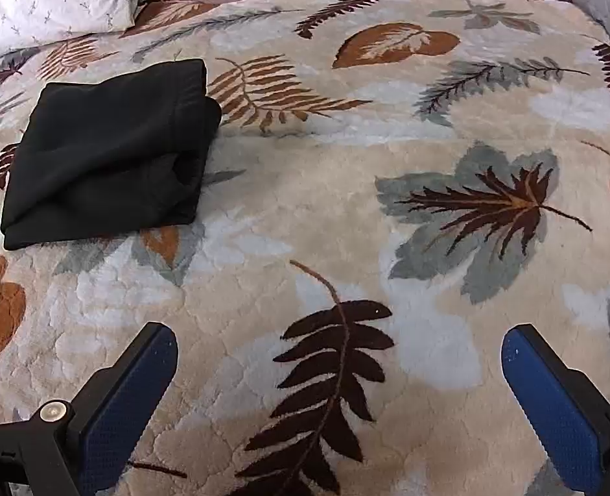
- Give the depth of pixel (275, 323) relative to the camera. Use cm. Answer in a sentence.
- It's about 21.5 cm away.
- Tell me if pixel (4, 209) is nearer to the camera than 50 cm. Answer yes or no.
- Yes
- How far back from the lens is pixel (549, 400)? Use cm. Answer in a sentence.
- Its depth is about 7.7 cm.
- Checking: how far is pixel (544, 314) from my camera right now? Use cm. Tell me briefly.
- Around 19.1 cm.
